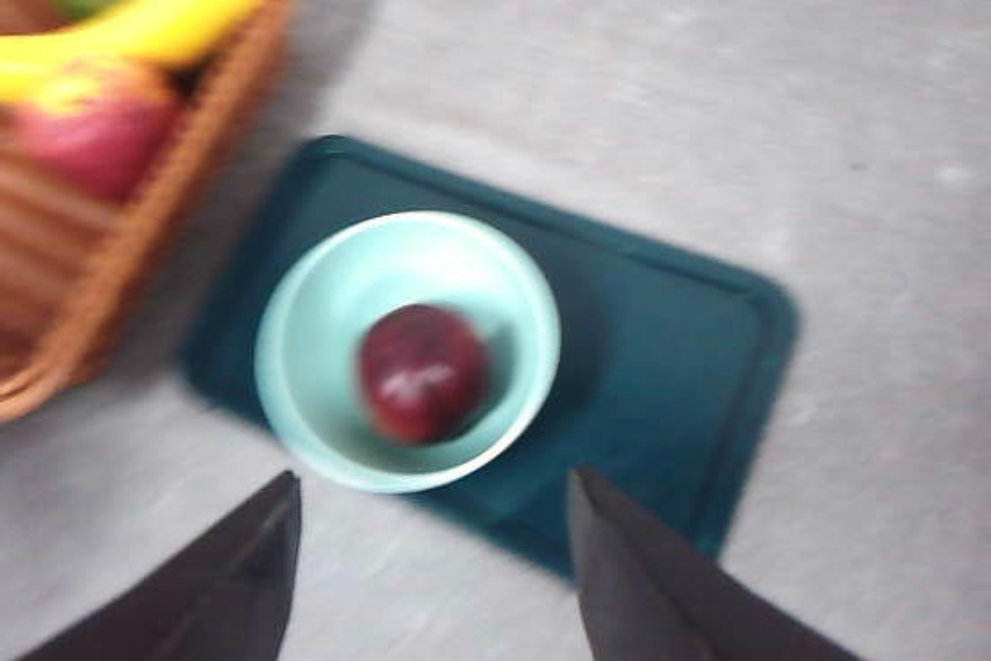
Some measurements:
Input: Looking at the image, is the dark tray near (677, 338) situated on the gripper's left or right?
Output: right
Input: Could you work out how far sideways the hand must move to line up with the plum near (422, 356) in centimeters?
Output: left: 0.4
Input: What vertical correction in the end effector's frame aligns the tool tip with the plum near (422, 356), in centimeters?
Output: down: 6.7
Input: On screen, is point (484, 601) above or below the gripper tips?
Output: below
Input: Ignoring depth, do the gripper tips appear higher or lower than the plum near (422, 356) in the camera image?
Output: lower
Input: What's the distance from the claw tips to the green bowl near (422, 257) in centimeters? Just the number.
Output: 25.7
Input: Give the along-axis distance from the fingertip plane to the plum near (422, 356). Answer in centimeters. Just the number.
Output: 19.2
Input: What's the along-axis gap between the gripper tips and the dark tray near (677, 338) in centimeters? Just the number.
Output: 23.4
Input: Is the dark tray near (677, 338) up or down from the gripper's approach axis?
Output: down
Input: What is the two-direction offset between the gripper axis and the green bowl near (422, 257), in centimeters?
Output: left: 0.4; down: 4.5
